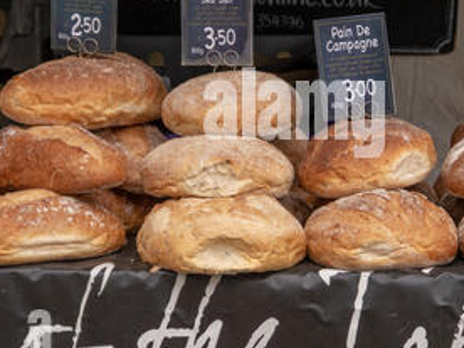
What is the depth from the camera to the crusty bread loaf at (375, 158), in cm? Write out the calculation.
Edges: (296, 170), (436, 148)
Physical size parallel to the image plane ≈ 32.7 cm
Apparent size = sqrt((436 - 296)^2 + (170 - 148)^2) = 142 px
Focal length ≈ 890 px
Depth = focal length * physical size / apparent size = 890 * 32.7 / 142 = 205.0 cm
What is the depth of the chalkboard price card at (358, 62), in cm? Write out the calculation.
Edges: (368, 13), (368, 114)
Physical size parallel to the image plane ≈ 25.5 cm
Apparent size = 114 - 13 = 101 px
Depth = focal length * physical size / apparent size = 890 * 25.5 / 101 = 224.7 cm
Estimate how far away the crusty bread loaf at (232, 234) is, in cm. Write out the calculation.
Edges: (136, 241), (304, 231)
Physical size parallel to the image plane ≈ 35.7 cm
Apparent size = sqrt((304 - 136)^2 + (241 - 231)^2) = 168 px
Depth = focal length * physical size / apparent size = 890 * 35.7 / 168 = 189.1 cm
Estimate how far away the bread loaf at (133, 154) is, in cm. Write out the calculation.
Edges: (97, 134), (164, 134)
Physical size parallel to the image plane ≈ 17.5 cm
Apparent size = 164 - 97 = 67 px
Depth = focal length * physical size / apparent size = 890 * 17.5 / 67 = 232.5 cm
